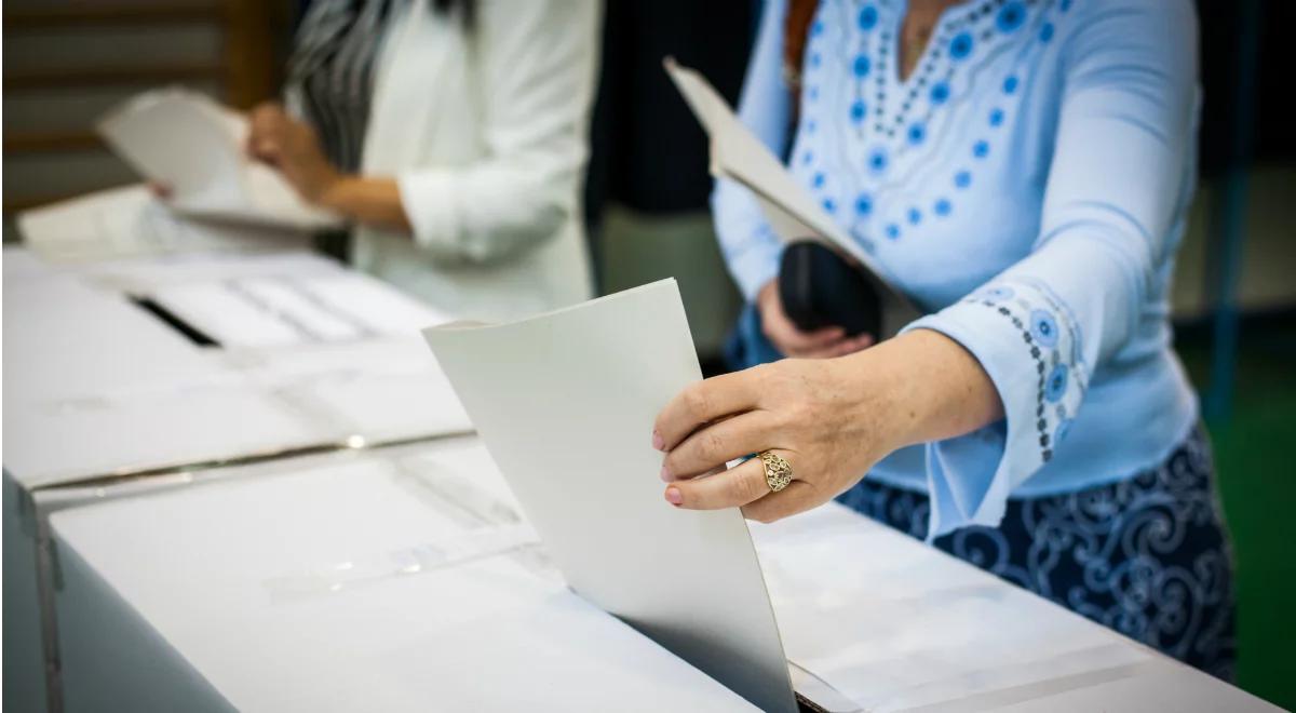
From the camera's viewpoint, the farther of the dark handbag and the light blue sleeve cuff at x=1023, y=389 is the dark handbag.
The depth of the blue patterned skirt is 1.7 m.
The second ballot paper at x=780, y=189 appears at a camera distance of 1.6 m.
